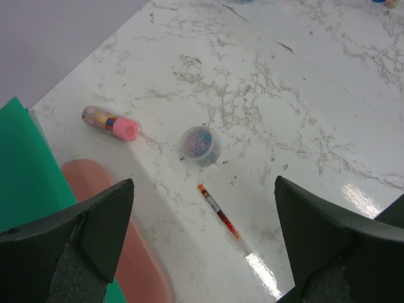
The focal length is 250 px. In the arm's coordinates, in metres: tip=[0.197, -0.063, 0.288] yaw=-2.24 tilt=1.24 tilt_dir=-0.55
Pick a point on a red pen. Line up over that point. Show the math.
Red pen: at (221, 217)
Going straight down, the gripper lands at: (260, 219)
Error right in the image ≈ -0.064 m
Error up in the image ≈ 0.003 m
Image right, in the arm's axes = (cos(yaw), sin(yaw)) = (cos(-2.24), sin(-2.24)) = (-0.620, -0.784)
Image up, in the arm's axes = (-sin(yaw), cos(yaw)) = (0.784, -0.620)
Move = error right × image right + error up × image up = -0.064 × (-0.620, -0.784) + 0.003 × (0.784, -0.620) = (0.042, 0.048) m
Goal = tip + move = (0.197, -0.063) + (0.042, 0.048) = (0.239, -0.015) m
Length of the move = √(0.042² + 0.048²) = 0.064 m
Lined up to begin with (within 0.02 m)? 0.064 ≥ 0.02, so no
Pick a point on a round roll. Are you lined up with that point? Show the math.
Round roll: at (201, 145)
Going straight down, the gripper lands at: (260, 219)
Error right in the image ≈ -0.085 m
Error up in the image ≈ 0.120 m
Image right, in the arm's axes = (cos(yaw), sin(yaw)) = (cos(-2.24), sin(-2.24)) = (-0.620, -0.784)
Image up, in the arm's axes = (-sin(yaw), cos(yaw)) = (0.784, -0.620)
Move = error right × image right + error up × image up = -0.085 × (-0.620, -0.784) + 0.120 × (0.784, -0.620) = (0.147, -0.008) m
Goal = tip + move = (0.197, -0.063) + (0.147, -0.008) = (0.344, -0.071) m
Length of the move = √(0.147² + (-0.008)²) = 0.147 m
Lined up (within 0.02 m)? 0.147 ≥ 0.02, so no
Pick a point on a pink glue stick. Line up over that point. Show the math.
Pink glue stick: at (110, 122)
Going straight down, the gripper lands at: (260, 219)
Error right in the image ≈ -0.282 m
Error up in the image ≈ 0.197 m
Image right, in the arm's axes = (cos(yaw), sin(yaw)) = (cos(-2.24), sin(-2.24)) = (-0.620, -0.784)
Image up, in the arm's axes = (-sin(yaw), cos(yaw)) = (0.784, -0.620)
Move = error right × image right + error up × image up = -0.282 × (-0.620, -0.784) + 0.197 × (0.784, -0.620) = (0.329, 0.099) m
Goal = tip + move = (0.197, -0.063) + (0.329, 0.099) = (0.526, 0.036) m
Length of the move = √(0.329² + 0.099²) = 0.344 m
Lined up to begin with (within 0.02 m)? 0.344 ≥ 0.02, so no
